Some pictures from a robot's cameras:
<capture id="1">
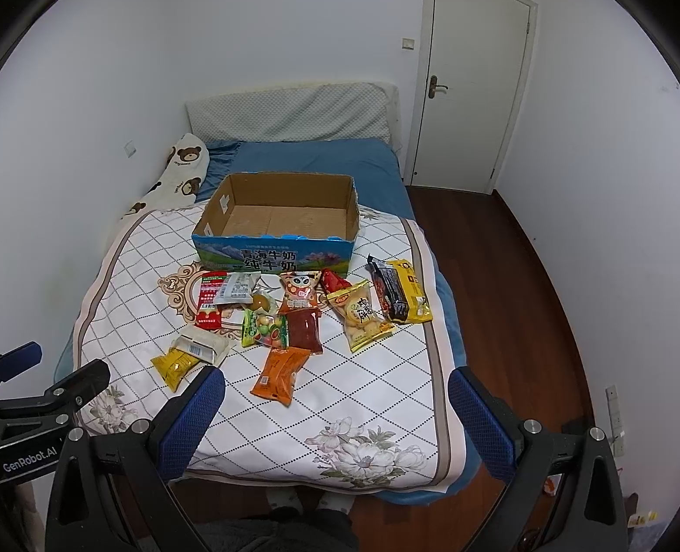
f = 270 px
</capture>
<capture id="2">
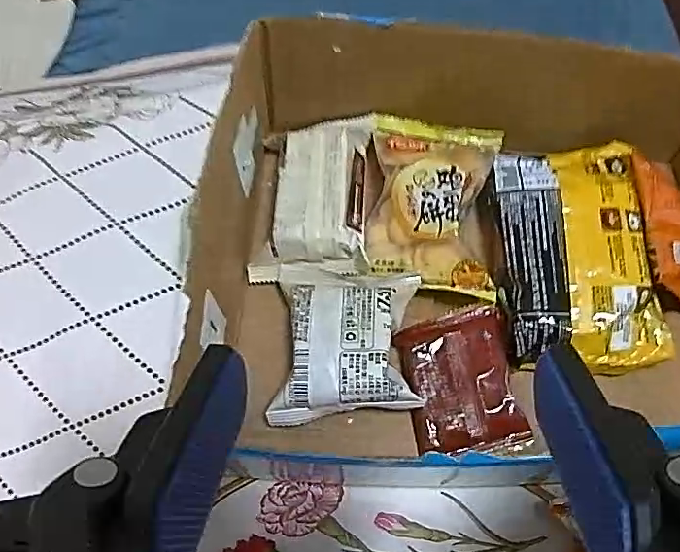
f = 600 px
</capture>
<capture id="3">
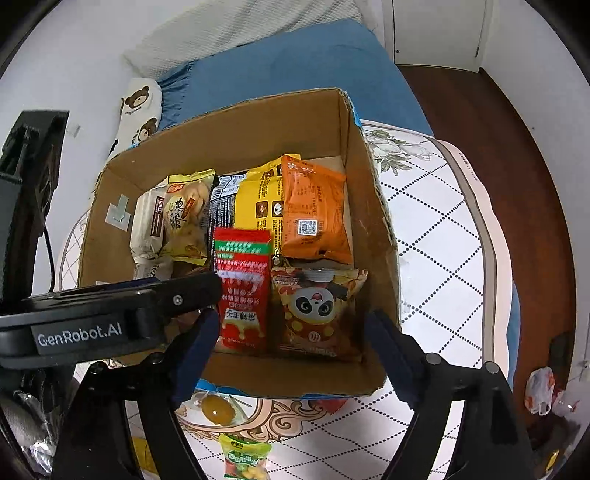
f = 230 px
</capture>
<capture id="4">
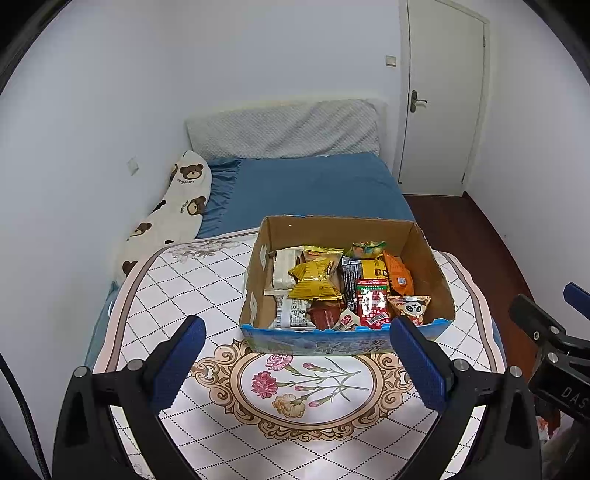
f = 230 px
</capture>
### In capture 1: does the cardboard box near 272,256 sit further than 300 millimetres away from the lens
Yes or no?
yes

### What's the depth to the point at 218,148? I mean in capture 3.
240 millimetres

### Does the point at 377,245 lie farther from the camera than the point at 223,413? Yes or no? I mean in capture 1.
yes

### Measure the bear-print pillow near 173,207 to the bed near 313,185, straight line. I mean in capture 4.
834 millimetres

